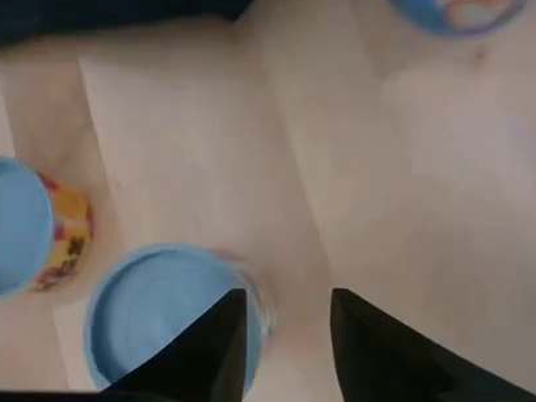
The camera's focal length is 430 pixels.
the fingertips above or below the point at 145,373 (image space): Above.
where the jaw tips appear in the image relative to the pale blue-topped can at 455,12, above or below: Below.
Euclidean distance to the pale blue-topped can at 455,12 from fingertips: 147 mm.
